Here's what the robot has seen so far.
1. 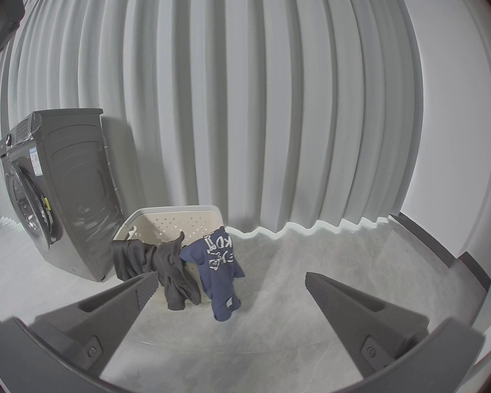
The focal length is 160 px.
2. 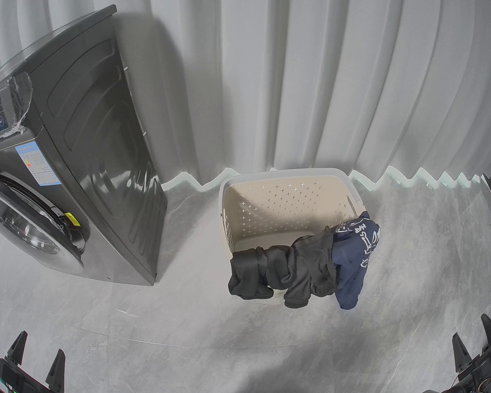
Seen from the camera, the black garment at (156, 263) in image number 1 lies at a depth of 0.407 meters.
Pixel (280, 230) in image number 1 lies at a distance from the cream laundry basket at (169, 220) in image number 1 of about 0.730 meters.
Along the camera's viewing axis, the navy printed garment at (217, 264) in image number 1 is 0.431 meters out.
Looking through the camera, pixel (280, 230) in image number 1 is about 1.084 meters away.
